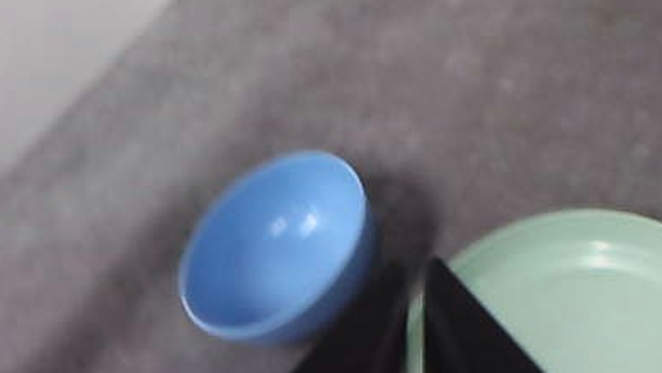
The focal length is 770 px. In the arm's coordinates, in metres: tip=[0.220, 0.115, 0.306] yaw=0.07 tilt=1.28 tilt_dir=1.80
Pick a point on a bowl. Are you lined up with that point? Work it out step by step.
Bowl: at (279, 256)
Where the gripper would land if lowered vertically: below the picture
Offset right in the picture: about -0.234 m
Offset up in the picture: about 0.273 m
Picture right, in the arm's axes = (cos(yaw), sin(yaw)) = (cos(0.07), sin(0.07)) = (0.998, 0.070)
Picture up, in the arm's axes = (-sin(yaw), cos(yaw)) = (-0.070, 0.998)
Move = offset right * picture right + offset up * picture up = -0.234 * (0.998, 0.070) + 0.273 * (-0.070, 0.998) = (-0.253, 0.256) m
Goal = tip + move = (0.220, 0.115) + (-0.253, 0.256) = (-0.033, 0.371) m
Length of the move = sqrt((-0.253)^2 + 0.256^2) = 0.360 m
Lined up (within 0.02 m)? 0.360 >= 0.02, so no
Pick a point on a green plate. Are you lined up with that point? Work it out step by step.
Green plate: at (642, 324)
Where the gripper would land if lowered vertically: below the picture
Offset right in the picture: about -0.003 m
Offset up in the picture: about 0.162 m
Picture right, in the arm's axes = (cos(yaw), sin(yaw)) = (cos(0.07), sin(0.07)) = (0.998, 0.070)
Picture up, in the arm's axes = (-sin(yaw), cos(yaw)) = (-0.070, 0.998)
Move = offset right * picture right + offset up * picture up = -0.003 * (0.998, 0.070) + 0.162 * (-0.070, 0.998) = (-0.014, 0.161) m
Goal = tip + move = (0.220, 0.115) + (-0.014, 0.161) = (0.206, 0.276) m
Length of the move = sqrt((-0.014)^2 + 0.161^2) = 0.162 m
Lined up (within 0.02 m)? 0.162 >= 0.02, so no
